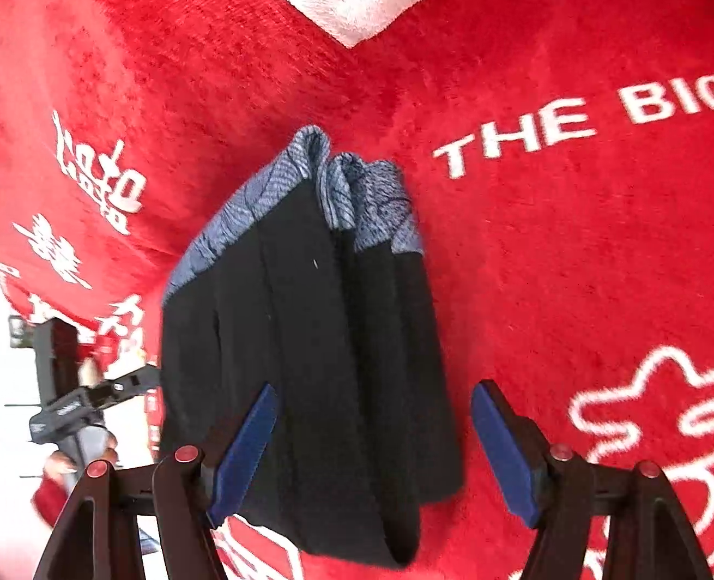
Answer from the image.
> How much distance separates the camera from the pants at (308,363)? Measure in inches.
Around 5.1 inches.
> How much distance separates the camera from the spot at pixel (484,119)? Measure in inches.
Around 6.3 inches.
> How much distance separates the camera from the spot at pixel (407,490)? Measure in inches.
Around 4.2 inches.
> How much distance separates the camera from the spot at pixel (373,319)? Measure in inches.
Around 5.0 inches.
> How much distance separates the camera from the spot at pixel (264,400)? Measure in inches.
Around 3.9 inches.
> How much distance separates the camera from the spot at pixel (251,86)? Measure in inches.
Around 6.8 inches.
